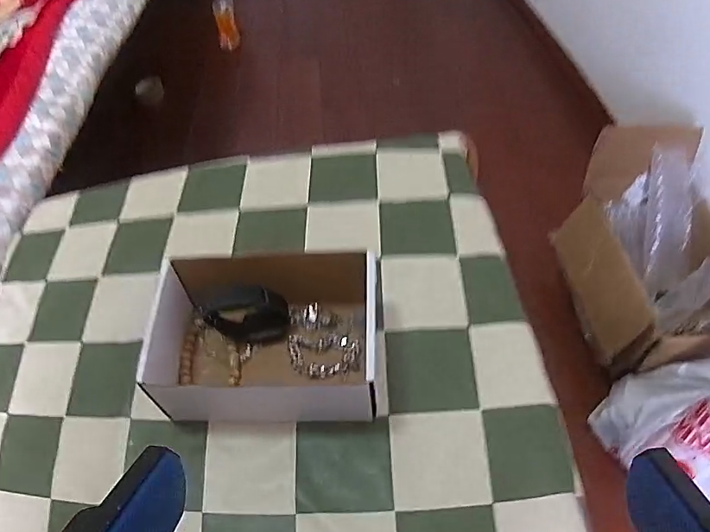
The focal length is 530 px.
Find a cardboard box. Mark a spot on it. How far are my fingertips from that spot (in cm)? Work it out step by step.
Where the fingertips would meet: at (409, 445), depth ≈ 12.9 cm
Cardboard box: at (271, 392), depth ≈ 36.4 cm
Ahead = object depth - fingertip depth = 36.4 - 12.9 = 23.5 cm
Right of the fingertips ≈ -9.5 cm
Down from the fingertips ≈ 3.0 cm
Distance = sqrt(ahead^2 + right^2 + down^2) = sqrt(23.5^2 + (-9.5)^2 + 3.0^2) = 25.5 cm
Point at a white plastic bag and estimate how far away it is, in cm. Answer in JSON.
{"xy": [694, 412], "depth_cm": 67.7}
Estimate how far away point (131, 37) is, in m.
1.680
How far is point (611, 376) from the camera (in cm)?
91.7
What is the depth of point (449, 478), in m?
0.391
